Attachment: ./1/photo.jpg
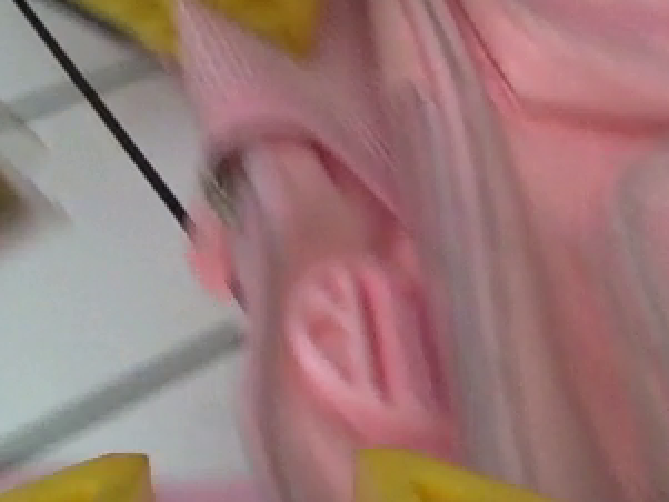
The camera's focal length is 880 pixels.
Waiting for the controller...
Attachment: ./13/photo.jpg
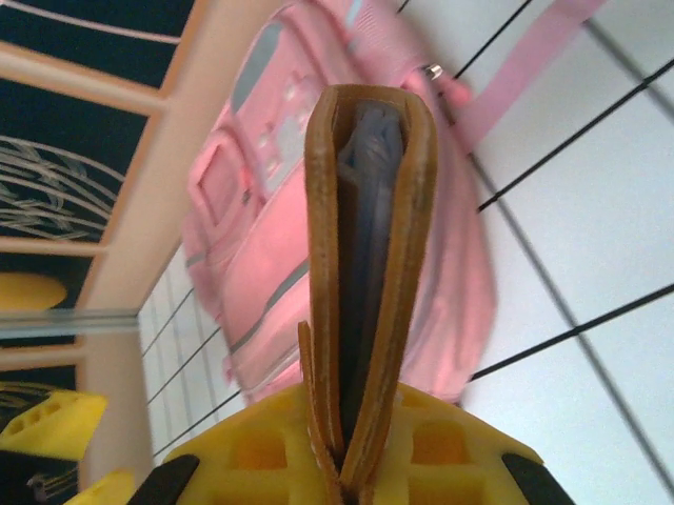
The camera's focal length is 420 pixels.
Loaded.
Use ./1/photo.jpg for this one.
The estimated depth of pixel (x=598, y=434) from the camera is 16 cm.
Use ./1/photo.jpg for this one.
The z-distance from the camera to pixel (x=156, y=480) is 20 cm.
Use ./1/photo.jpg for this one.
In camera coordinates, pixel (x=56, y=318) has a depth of 22 cm.
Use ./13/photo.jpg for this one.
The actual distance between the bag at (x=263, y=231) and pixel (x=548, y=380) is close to 26 cm.
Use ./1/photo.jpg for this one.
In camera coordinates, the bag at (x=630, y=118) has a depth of 20 cm.
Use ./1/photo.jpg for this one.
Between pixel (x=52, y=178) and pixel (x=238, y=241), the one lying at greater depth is pixel (x=52, y=178).
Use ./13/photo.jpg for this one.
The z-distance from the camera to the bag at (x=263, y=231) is 39 cm.
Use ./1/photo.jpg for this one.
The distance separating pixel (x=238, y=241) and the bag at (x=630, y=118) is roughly 9 cm.
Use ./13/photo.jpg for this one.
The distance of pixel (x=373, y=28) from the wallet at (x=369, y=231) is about 32 cm.
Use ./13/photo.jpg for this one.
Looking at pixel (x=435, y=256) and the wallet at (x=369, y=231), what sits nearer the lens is the wallet at (x=369, y=231).
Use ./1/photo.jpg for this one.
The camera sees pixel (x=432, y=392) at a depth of 16 cm.
